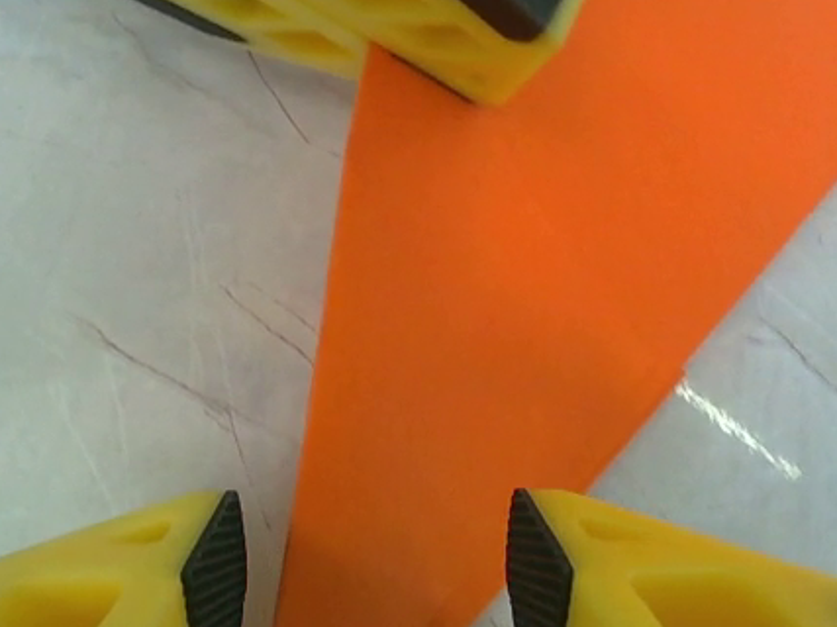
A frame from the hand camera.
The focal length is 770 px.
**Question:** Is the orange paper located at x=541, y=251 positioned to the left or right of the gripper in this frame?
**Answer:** right

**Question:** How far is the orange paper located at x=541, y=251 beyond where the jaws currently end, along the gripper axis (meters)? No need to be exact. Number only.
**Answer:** 0.05

